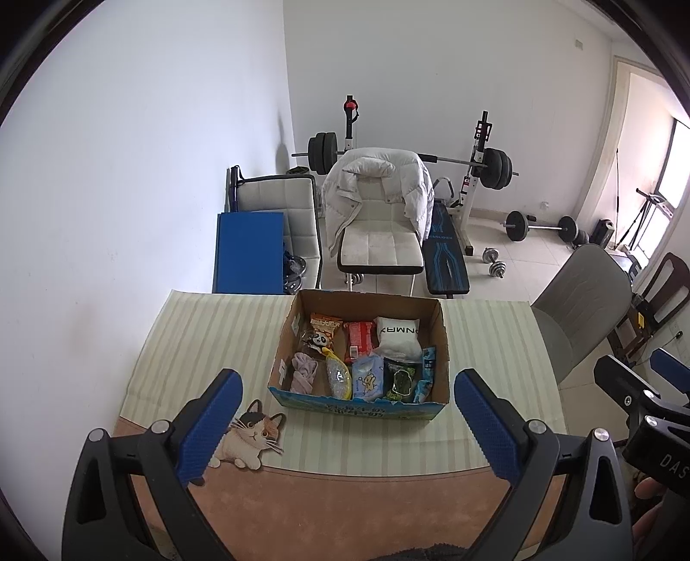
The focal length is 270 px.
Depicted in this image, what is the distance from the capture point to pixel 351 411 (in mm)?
461

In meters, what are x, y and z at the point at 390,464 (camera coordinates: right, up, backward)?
(0.084, -0.331, -0.418)

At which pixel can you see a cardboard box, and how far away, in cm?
(360, 404), 42.1 cm

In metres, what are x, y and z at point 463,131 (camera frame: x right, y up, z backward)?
(0.935, 1.256, -1.675)

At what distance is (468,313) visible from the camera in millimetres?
649

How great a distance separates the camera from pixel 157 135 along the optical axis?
52.8cm

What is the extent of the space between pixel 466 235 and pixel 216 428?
2.201 metres

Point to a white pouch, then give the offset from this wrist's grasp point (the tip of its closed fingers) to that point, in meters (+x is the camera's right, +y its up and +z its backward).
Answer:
(399,337), offset (0.114, -0.065, -0.417)

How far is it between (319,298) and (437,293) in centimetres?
111.9

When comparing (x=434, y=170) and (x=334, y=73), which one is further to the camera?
(x=434, y=170)

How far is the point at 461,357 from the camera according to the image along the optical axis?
0.565 metres

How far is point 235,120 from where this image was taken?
976mm

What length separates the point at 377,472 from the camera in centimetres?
40.8

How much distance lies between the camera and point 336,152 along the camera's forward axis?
5.347 ft

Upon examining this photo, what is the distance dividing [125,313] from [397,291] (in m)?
1.422

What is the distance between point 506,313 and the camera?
25.26 inches

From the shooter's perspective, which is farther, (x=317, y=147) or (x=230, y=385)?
(x=317, y=147)

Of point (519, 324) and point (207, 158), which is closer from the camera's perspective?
point (519, 324)

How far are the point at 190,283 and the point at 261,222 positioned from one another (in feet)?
1.321
